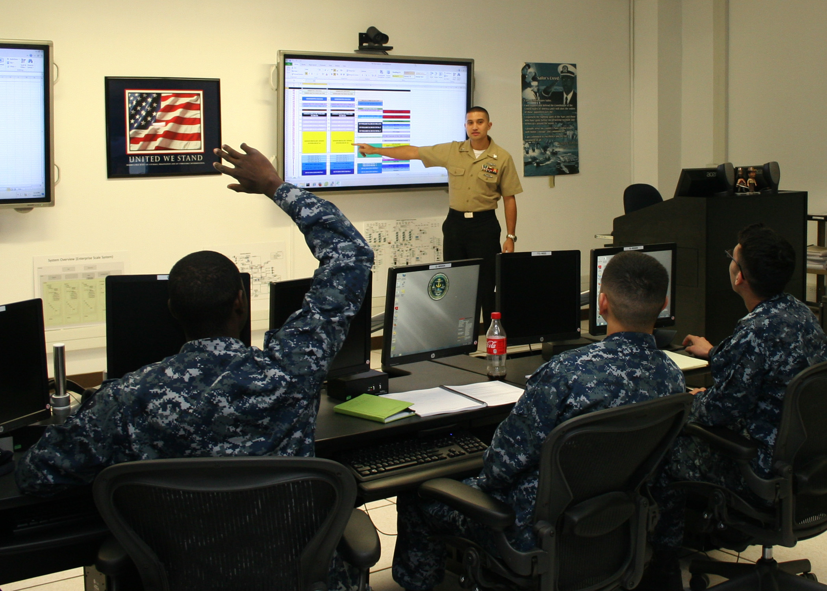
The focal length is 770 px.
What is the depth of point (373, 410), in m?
2.311
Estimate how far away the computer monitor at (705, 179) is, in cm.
404.3
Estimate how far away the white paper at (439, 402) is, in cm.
242.6
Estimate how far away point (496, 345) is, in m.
2.783
